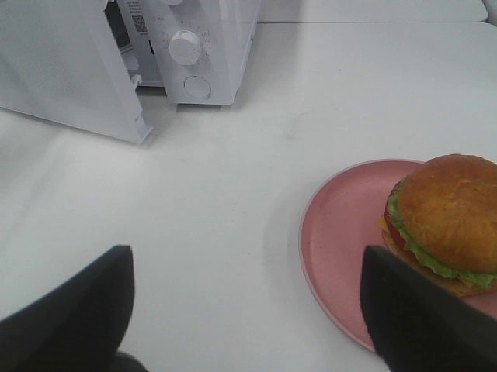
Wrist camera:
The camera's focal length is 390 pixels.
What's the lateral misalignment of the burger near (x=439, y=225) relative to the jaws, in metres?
Approximately 0.145 m to the right.

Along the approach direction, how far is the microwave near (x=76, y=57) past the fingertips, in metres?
Looks like 0.321 m.

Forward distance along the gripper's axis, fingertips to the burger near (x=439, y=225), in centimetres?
Looks like 15.5 cm.

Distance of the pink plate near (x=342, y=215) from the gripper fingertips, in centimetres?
I'd put it at 29.6 cm.

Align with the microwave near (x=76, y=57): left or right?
Left, I think.

